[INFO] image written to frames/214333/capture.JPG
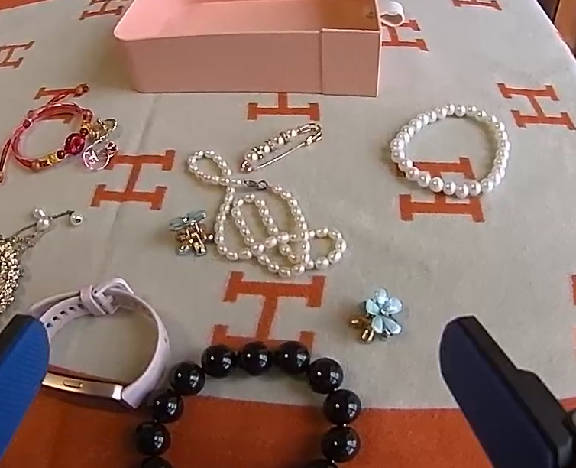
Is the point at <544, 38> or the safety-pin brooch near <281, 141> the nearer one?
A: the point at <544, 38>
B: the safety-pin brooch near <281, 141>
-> B
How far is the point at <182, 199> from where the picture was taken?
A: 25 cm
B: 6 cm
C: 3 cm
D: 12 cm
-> A
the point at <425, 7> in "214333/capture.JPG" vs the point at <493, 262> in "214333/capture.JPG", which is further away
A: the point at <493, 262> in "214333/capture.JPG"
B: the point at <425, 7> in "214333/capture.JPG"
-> B
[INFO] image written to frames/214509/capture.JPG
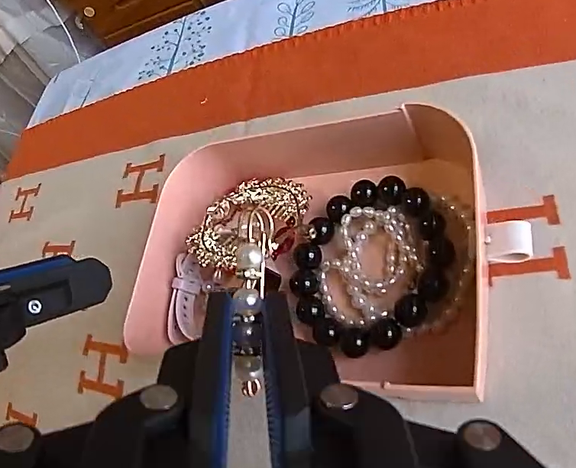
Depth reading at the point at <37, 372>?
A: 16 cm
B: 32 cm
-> B
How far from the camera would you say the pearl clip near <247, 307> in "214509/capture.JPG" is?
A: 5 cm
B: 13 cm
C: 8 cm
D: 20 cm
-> B
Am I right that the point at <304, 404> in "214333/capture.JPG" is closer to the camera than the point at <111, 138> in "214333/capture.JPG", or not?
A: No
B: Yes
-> B
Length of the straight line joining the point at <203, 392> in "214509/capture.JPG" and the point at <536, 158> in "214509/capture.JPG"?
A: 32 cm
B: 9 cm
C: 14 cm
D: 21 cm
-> D
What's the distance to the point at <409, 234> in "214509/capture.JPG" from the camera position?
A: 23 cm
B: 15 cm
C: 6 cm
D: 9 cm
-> A
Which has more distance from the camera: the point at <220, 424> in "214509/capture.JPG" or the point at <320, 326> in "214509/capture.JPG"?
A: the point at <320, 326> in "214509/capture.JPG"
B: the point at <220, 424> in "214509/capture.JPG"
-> A
